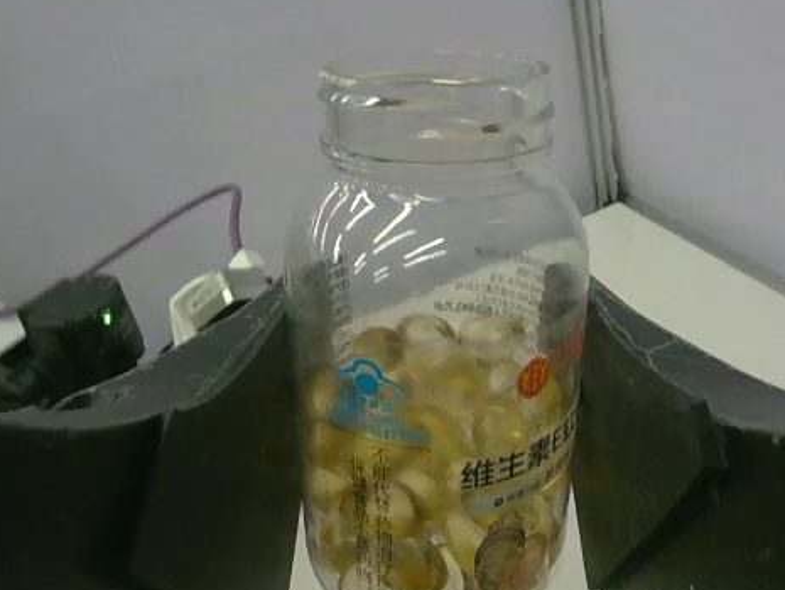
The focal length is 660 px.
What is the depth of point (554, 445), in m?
0.105
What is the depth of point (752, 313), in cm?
76.0
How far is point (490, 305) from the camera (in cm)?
9.7
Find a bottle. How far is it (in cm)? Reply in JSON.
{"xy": [438, 267], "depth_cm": 9.7}
